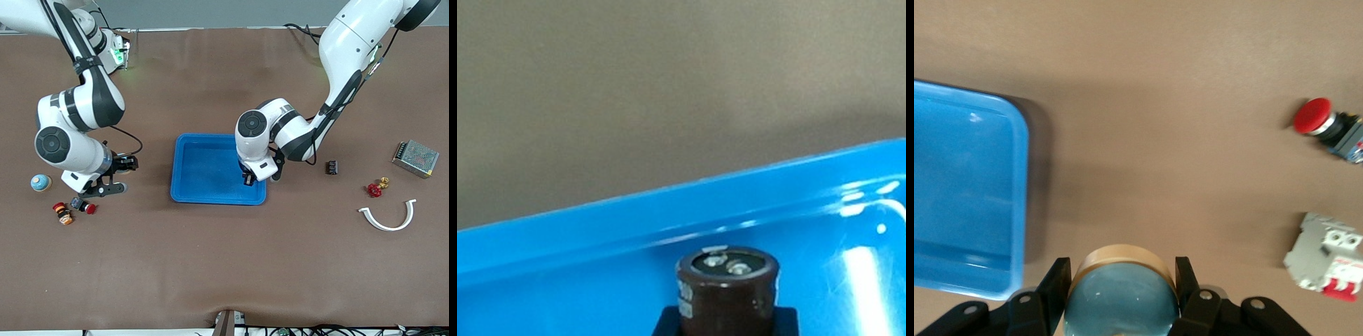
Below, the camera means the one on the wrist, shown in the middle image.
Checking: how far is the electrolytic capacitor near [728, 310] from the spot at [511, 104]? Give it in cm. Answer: Roughly 12.9cm in a straight line.
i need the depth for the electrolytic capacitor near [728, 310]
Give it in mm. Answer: Around 135mm.
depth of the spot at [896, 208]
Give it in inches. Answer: 7.5in, roughly.
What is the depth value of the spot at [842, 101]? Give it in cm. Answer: That's 19.3cm.
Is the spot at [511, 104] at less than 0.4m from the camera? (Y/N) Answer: Y.
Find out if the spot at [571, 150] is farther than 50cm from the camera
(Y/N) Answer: N.
